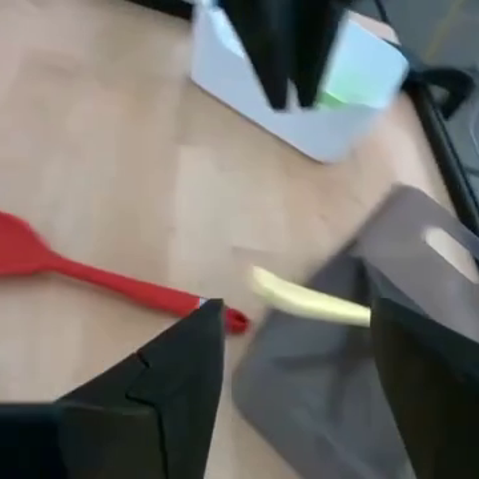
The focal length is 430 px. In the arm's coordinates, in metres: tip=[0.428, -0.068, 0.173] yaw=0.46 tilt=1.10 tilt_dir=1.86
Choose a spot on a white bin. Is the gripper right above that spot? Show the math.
White bin: pixel (322, 131)
Where the gripper would land: (173, 471)
Offset right in the picture ≈ 0.091 m
Offset up in the picture ≈ 0.279 m
Picture right, in the arm's axes = (cos(yaw), sin(yaw)) = (cos(0.46), sin(0.46)) = (0.896, 0.444)
Picture up, in the arm's axes = (-sin(yaw), cos(yaw)) = (-0.444, 0.896)
Move = offset right × picture right + offset up × picture up = 0.091 × (0.896, 0.444) + 0.279 × (-0.444, 0.896) = (-0.042, 0.290) m
Target = tip + move = (0.428, -0.068) + (-0.042, 0.290) = (0.386, 0.222) m
Distance to move = √((-0.042)² + 0.290²) = 0.293 m
Lined up (within 0.02 m)? 0.293 ≥ 0.02, so no
